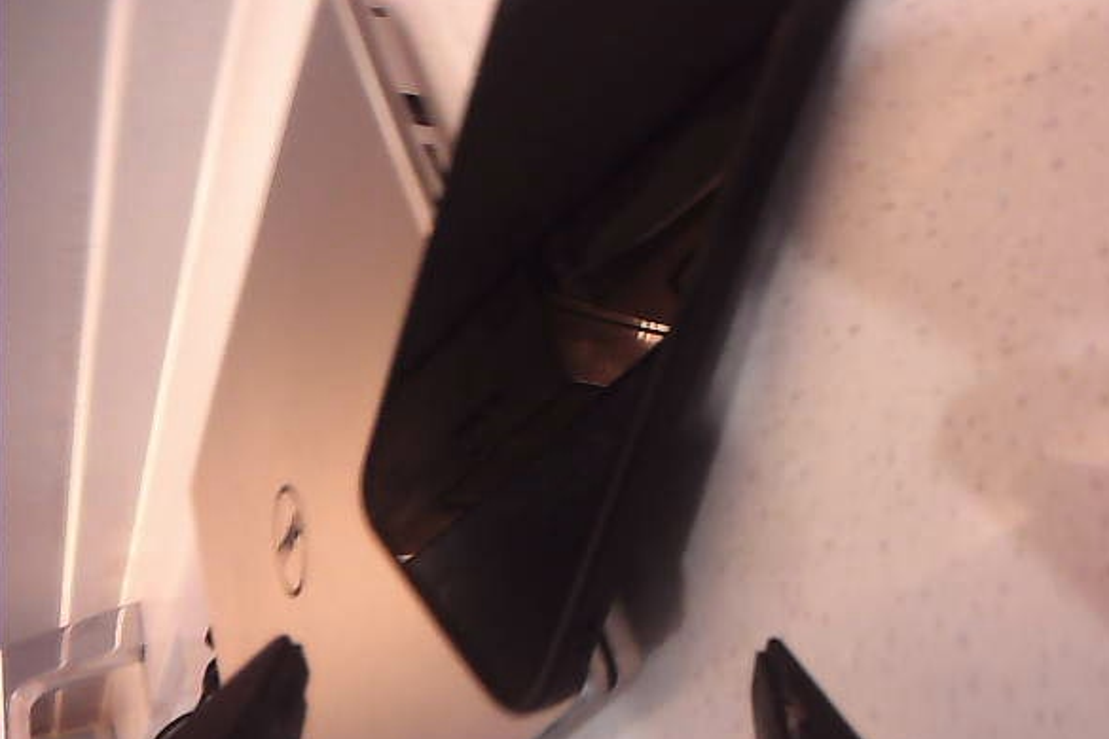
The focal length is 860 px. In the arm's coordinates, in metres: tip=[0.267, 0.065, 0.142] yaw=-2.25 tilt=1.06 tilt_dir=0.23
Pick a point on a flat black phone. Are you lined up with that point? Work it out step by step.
Flat black phone: at (567, 321)
Where the gripper would land if it went straight down: (859, 598)
Offset right in the picture ~ -0.062 m
Offset up in the picture ~ 0.041 m
Picture right, in the arm's axes = (cos(yaw), sin(yaw)) = (cos(-2.25), sin(-2.25)) = (-0.628, -0.778)
Picture up, in the arm's axes = (-sin(yaw), cos(yaw)) = (0.778, -0.628)
Move = offset right * picture right + offset up * picture up = -0.062 * (-0.628, -0.778) + 0.041 * (0.778, -0.628) = (0.071, 0.022) m
New position = tip + move = (0.267, 0.065) + (0.071, 0.022) = (0.338, 0.087) m
Distance to move = sqrt(0.071**2 + 0.022**2) = 0.074 m
Lined up (within 0.02 m)? 0.074 >= 0.02, so no
